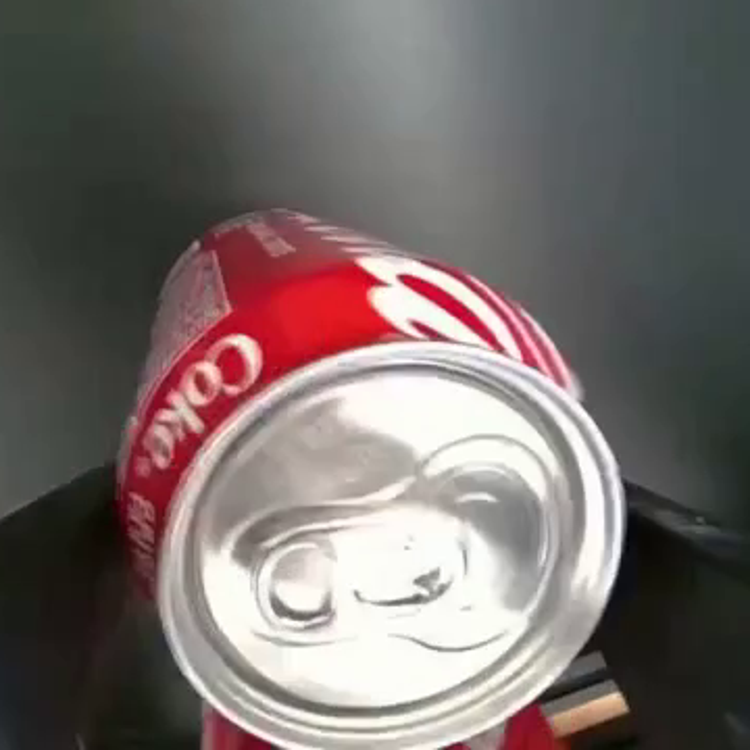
Is the can at 369,488 inside 20 mm of the manipulator's finger tips? Return a boolean.

false

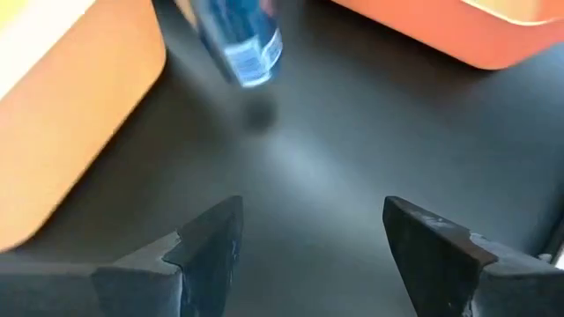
Is the orange bin at 490,32 inside 200 mm of the manipulator's finger tips? Return a boolean.

false

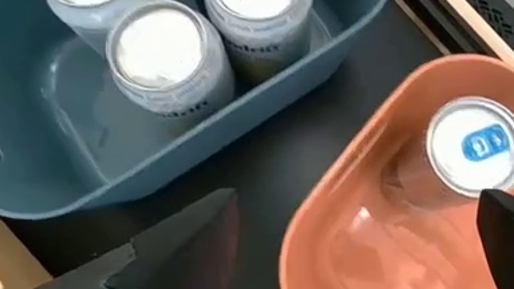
Is the orange bin at 388,286 inside 100 mm of the manipulator's finger tips? Return a boolean.

false

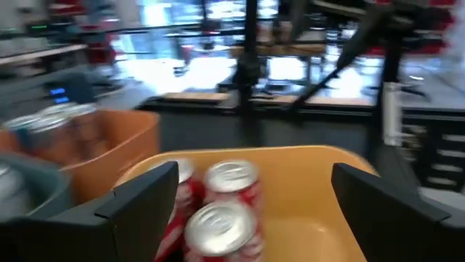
Is the orange bin at 129,126 inside 700 mm of the manipulator's finger tips? Return a boolean.

true

